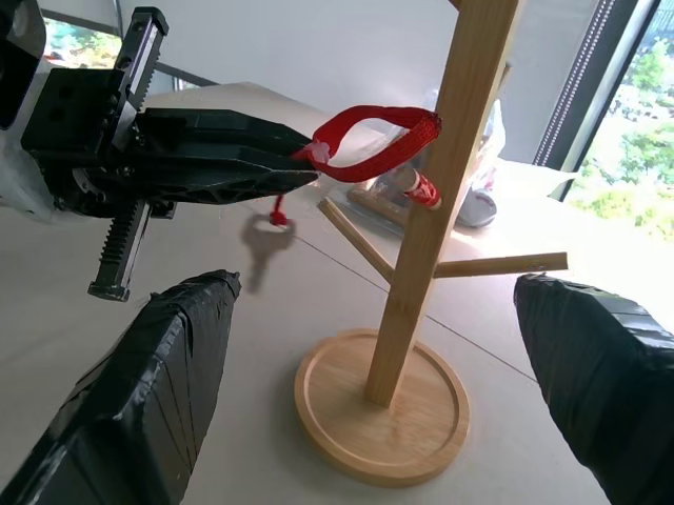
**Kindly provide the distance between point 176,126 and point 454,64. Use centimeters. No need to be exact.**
about 11 centimeters

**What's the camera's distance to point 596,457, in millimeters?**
about 71 millimeters

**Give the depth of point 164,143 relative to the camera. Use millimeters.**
about 164 millimeters

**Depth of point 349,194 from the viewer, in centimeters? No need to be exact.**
about 55 centimeters

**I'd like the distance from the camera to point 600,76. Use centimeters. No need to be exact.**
about 74 centimeters

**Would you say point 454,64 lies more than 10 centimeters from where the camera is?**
yes

